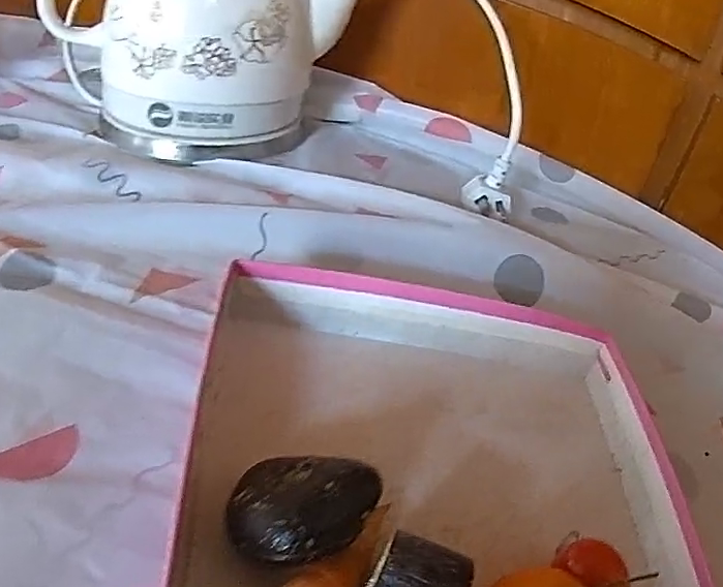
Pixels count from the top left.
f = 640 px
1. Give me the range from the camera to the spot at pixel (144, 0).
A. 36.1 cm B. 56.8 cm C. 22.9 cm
A.
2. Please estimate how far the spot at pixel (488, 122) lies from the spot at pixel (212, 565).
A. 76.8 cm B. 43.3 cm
B.
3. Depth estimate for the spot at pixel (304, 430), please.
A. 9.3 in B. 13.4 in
A.
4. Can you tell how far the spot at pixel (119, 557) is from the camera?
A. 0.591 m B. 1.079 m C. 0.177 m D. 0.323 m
C.
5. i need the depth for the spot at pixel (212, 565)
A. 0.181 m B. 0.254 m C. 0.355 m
A.
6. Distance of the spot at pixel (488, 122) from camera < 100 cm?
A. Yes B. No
A.
